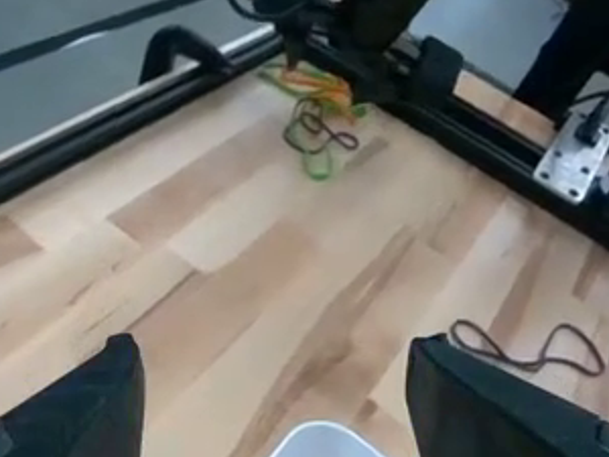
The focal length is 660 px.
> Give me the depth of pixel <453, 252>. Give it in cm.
56.9 cm.
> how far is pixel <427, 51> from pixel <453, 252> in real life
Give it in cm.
17.8 cm.
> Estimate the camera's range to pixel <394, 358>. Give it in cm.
46.4 cm.
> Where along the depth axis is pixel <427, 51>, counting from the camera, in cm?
59.9 cm.
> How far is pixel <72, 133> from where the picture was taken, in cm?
48.4 cm.
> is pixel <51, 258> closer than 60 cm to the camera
Yep.
